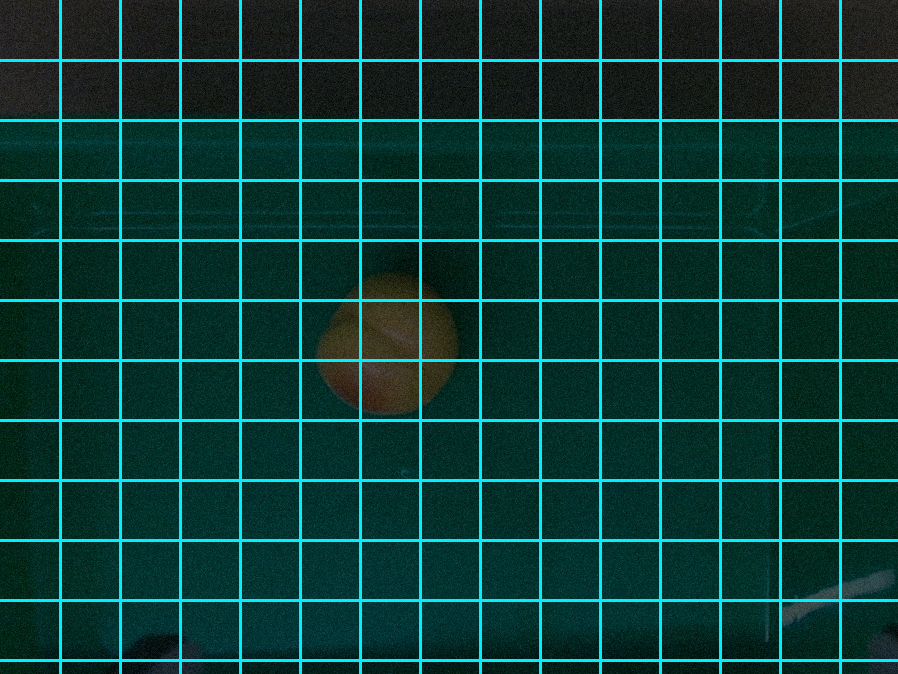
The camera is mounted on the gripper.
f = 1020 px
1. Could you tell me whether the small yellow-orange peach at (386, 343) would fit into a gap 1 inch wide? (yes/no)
No.
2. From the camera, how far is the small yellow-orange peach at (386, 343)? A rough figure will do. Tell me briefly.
Around 17 inches.
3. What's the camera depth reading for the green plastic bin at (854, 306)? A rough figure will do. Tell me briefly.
Depth: 16 inches.
